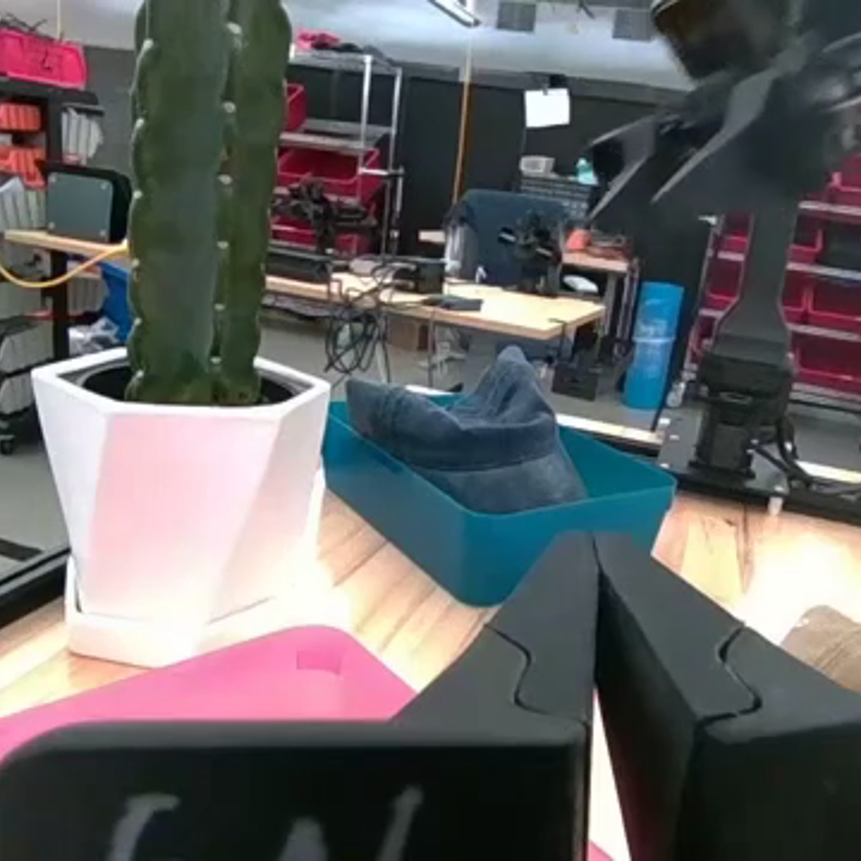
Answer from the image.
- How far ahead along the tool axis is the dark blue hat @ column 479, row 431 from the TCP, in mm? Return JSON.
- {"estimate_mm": 415}
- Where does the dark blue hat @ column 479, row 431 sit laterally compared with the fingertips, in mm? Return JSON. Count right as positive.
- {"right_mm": -42}
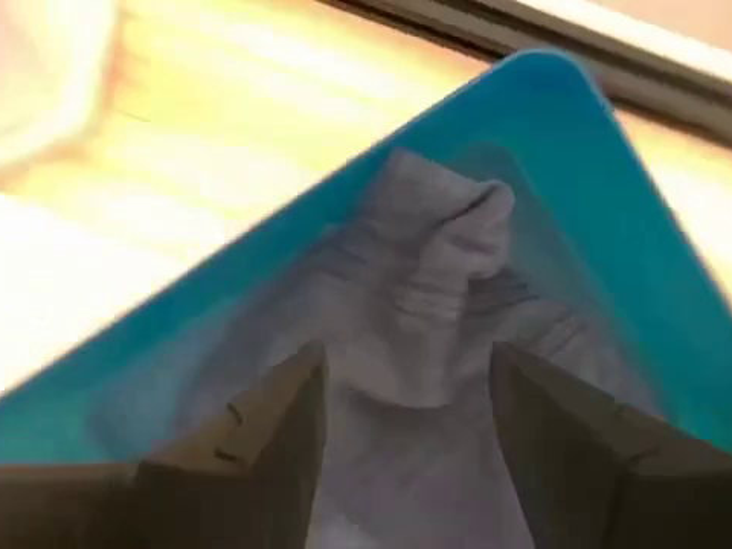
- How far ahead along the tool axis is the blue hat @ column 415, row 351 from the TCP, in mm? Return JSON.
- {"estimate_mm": 95}
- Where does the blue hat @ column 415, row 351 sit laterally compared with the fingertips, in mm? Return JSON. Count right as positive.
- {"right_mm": 11}
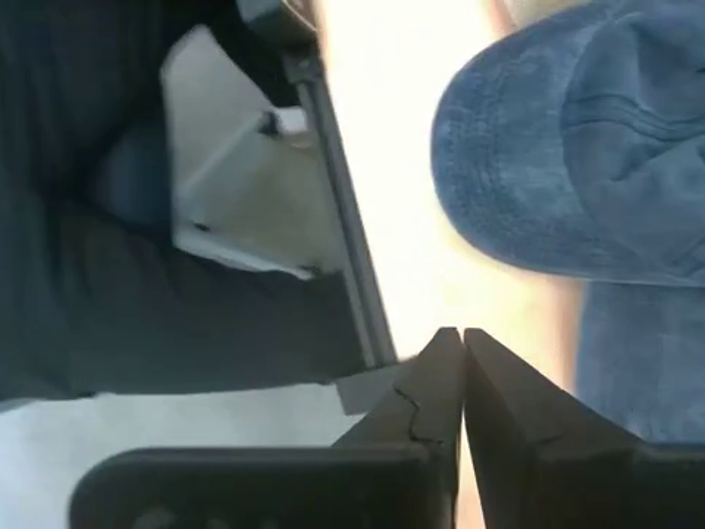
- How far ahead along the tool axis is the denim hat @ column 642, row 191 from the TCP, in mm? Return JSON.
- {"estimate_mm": 96}
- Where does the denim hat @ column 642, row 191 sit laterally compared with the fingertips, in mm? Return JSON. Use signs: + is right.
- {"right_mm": 81}
